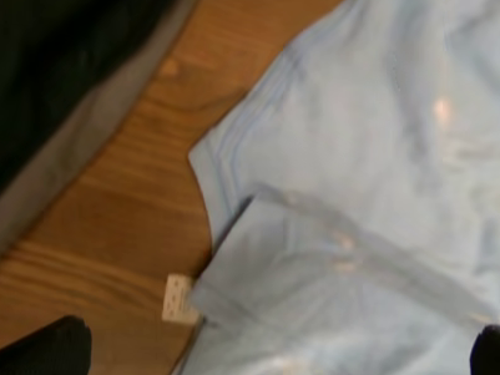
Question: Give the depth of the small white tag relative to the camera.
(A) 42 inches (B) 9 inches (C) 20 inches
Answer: B

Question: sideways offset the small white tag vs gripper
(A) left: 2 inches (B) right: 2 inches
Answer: A

